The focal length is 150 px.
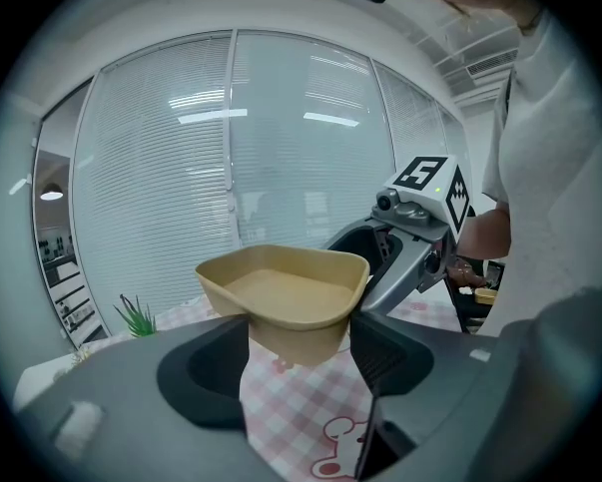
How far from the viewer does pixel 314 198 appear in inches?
31.09

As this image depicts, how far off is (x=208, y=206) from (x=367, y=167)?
0.949 metres

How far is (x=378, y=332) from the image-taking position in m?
0.057

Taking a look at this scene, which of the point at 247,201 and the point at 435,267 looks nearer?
the point at 435,267

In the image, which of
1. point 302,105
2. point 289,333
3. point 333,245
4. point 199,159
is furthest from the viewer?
point 302,105

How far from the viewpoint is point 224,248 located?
0.688 metres

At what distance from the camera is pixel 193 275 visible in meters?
0.659

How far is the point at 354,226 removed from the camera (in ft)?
0.654

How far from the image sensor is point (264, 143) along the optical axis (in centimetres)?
66.2

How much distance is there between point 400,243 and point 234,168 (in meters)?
0.747

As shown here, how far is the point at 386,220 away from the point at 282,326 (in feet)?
0.550

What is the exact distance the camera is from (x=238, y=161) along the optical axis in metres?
0.642

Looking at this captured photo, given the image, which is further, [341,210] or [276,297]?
[341,210]

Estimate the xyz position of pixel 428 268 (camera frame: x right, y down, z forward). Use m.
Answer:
(0.135, 0.030, 0.130)

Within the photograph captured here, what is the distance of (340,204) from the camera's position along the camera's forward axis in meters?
0.845

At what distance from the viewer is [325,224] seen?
2.741 ft

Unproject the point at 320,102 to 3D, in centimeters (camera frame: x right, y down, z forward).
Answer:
(11.6, -82.7, 70.3)

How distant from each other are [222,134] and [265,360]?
87.8 centimetres

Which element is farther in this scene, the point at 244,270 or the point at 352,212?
the point at 352,212

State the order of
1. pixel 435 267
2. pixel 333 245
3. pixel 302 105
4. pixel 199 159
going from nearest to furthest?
pixel 435 267 → pixel 333 245 → pixel 199 159 → pixel 302 105

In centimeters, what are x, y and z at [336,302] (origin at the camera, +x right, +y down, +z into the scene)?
(3.3, 5.7, 12.9)

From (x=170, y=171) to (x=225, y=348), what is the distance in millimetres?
861

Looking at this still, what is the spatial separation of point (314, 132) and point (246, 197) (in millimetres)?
522
